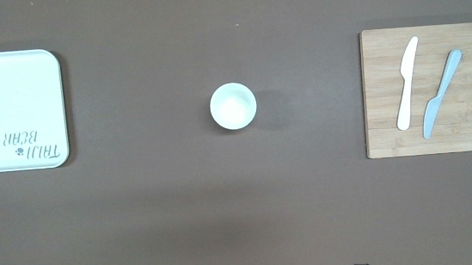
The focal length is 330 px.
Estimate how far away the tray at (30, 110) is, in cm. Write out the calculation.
Real size ≈ 22.2 cm
Edge pixels: (34, 50), (34, 169)
Apparent size = 169 - 50 = 119 px
Distance from the camera = focal length × real size / apparent size = 330 × 22.2 / 119 = 61.6 cm
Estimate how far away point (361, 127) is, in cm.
63.1
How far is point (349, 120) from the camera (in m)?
0.63
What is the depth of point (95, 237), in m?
0.64
